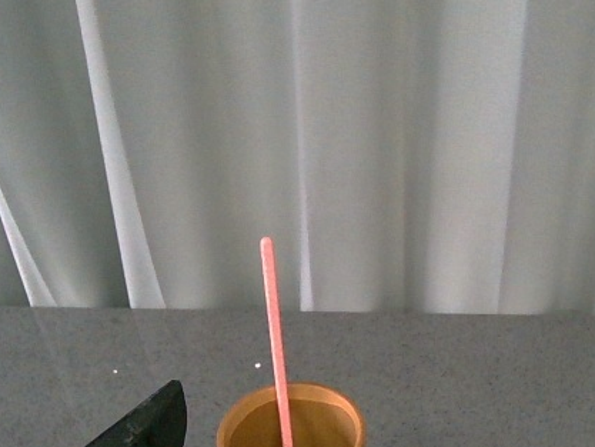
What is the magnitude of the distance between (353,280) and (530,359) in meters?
0.205

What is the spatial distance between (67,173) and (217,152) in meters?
0.165

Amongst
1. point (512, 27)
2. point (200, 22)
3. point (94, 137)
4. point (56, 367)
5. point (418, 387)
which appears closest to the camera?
point (512, 27)

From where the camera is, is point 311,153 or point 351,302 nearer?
point 311,153

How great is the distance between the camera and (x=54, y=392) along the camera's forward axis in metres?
0.556

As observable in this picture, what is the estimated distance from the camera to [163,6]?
0.530 m

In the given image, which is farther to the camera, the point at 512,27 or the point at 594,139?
the point at 594,139

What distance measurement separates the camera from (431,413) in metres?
0.483

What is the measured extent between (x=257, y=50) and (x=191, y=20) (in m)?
0.064

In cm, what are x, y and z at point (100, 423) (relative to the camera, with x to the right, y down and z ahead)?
(-17.4, 17.8, 51.1)

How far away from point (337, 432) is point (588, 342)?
1.172ft

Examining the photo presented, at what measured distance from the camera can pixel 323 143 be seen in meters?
0.551

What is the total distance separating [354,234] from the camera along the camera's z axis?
60.1cm

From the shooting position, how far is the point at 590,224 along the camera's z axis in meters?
0.580

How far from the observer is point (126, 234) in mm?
629

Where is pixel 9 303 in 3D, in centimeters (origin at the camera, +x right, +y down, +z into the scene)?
(-34.7, 9.9, 72.1)

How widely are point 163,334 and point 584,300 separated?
476 mm

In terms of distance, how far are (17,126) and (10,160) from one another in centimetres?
3.6

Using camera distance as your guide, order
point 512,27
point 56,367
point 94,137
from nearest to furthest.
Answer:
point 512,27, point 56,367, point 94,137

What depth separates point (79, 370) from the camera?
0.582 metres

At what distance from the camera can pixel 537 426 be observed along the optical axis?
455mm

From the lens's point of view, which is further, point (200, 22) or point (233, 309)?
point (233, 309)

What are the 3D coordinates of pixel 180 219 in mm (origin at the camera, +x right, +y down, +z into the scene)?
(-122, -3, 619)
